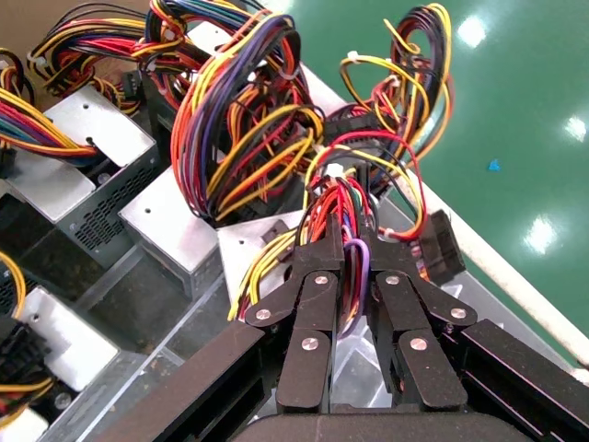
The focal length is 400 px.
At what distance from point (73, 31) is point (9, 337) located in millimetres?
195

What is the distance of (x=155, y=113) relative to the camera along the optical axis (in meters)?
0.355

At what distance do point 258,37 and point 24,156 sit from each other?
0.172 metres

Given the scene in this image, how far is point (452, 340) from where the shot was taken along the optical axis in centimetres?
9.6

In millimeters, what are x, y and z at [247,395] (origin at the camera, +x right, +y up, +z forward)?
(-11, -40, 93)

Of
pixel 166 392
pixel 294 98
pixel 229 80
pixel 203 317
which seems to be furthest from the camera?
pixel 203 317

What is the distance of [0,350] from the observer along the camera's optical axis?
230 mm

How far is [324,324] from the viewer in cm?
9.5

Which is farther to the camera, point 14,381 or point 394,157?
point 394,157

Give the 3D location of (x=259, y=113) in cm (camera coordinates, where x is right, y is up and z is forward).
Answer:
(-2.3, 7.0, 26.6)

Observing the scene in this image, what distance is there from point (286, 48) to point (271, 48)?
1.9 centimetres

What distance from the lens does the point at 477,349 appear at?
8.9 cm

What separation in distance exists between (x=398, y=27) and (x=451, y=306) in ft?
0.930

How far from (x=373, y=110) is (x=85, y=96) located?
21.6 centimetres

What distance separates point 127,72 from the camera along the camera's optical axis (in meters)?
0.363

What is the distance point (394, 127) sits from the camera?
0.315 meters

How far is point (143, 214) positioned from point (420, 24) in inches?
9.66

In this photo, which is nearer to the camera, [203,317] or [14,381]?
[14,381]

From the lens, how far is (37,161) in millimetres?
273

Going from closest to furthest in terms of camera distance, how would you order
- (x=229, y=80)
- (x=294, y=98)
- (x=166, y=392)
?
(x=166, y=392)
(x=229, y=80)
(x=294, y=98)

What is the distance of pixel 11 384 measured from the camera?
0.757 feet

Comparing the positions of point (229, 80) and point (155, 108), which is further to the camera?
point (155, 108)

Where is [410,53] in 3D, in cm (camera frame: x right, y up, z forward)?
(9.5, 13.6, 32.0)
